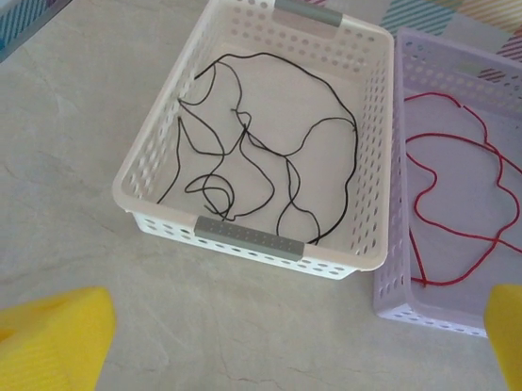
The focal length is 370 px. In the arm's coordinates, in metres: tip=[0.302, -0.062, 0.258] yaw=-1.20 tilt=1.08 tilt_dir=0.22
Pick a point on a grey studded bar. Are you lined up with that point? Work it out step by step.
Grey studded bar: at (214, 230)
Going straight down, the gripper lands at: (215, 383)
Error right in the image ~ -0.018 m
Error up in the image ~ 0.088 m
Image right, in the arm's axes = (cos(yaw), sin(yaw)) = (cos(-1.20), sin(-1.20)) = (0.362, -0.932)
Image up, in the arm's axes = (-sin(yaw), cos(yaw)) = (0.932, 0.362)
Move = error right * image right + error up * image up = -0.018 * (0.362, -0.932) + 0.088 * (0.932, 0.362) = (0.076, 0.049) m
New position = tip + move = (0.302, -0.062) + (0.076, 0.049) = (0.378, -0.013) m
Distance to move = sqrt(0.076**2 + 0.049**2) = 0.090 m
Lined up (within 0.02 m)? 0.090 >= 0.02, so no
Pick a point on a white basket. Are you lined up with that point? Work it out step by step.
White basket: at (246, 19)
Going straight down, the gripper lands at: (215, 383)
Error right in the image ~ -0.012 m (measured in the arm's xy plane; from this camera angle, the point appears right of the landing spot)
Error up in the image ~ 0.378 m
Image right, in the arm's axes = (cos(yaw), sin(yaw)) = (cos(-1.20), sin(-1.20)) = (0.362, -0.932)
Image up, in the arm's axes = (-sin(yaw), cos(yaw)) = (0.932, 0.362)
Move = error right * image right + error up * image up = -0.012 * (0.362, -0.932) + 0.378 * (0.932, 0.362) = (0.348, 0.148) m
New position = tip + move = (0.302, -0.062) + (0.348, 0.148) = (0.650, 0.086) m
Distance to move = sqrt(0.348**2 + 0.148**2) = 0.378 m
Lined up (within 0.02 m)? 0.378 >= 0.02, so no
